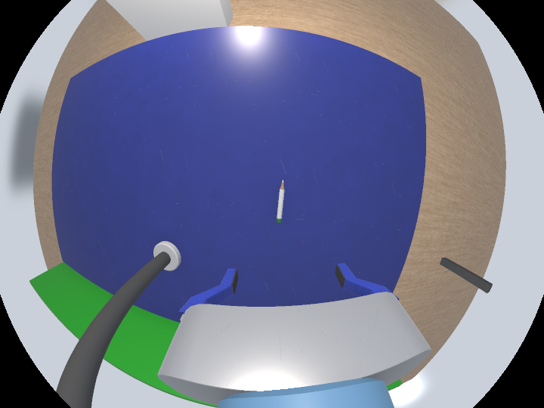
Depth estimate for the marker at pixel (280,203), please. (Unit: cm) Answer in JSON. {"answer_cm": 42.5}
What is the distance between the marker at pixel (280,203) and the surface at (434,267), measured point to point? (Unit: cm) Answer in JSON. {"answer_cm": 213.7}
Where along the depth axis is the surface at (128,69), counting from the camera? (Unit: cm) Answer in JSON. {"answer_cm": 35.3}
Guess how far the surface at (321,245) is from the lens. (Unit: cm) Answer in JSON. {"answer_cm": 45.6}
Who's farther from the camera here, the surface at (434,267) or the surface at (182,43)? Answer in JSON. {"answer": "surface at (434,267)"}
